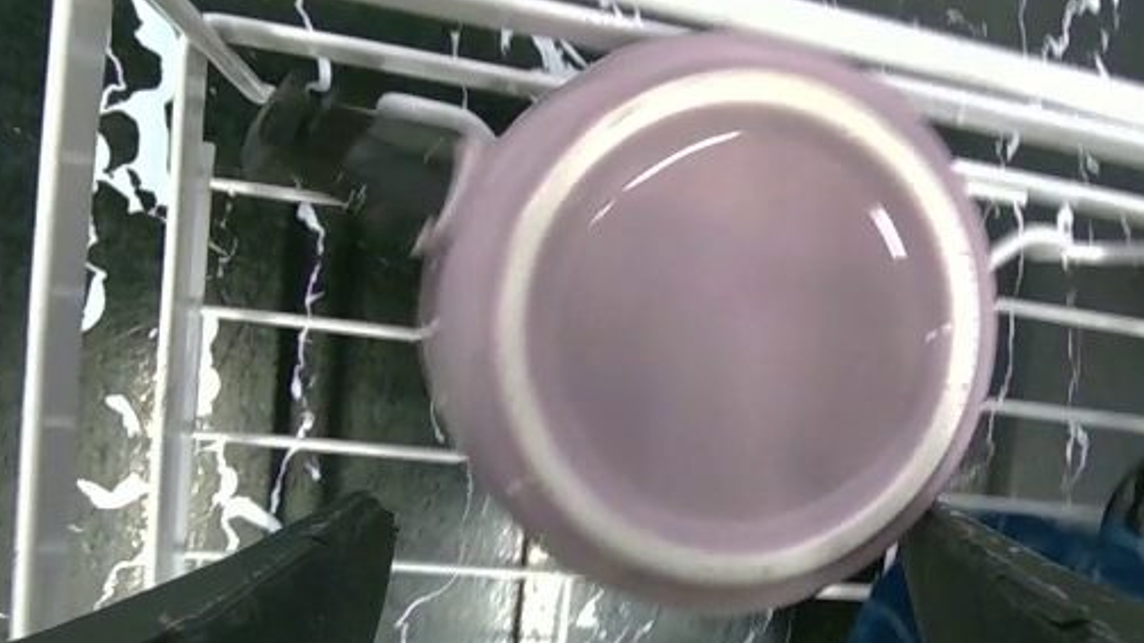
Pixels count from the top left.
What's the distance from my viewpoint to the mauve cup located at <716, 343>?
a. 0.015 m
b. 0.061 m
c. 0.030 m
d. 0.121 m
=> d. 0.121 m
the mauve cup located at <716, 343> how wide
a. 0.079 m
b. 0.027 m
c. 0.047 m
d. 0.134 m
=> a. 0.079 m
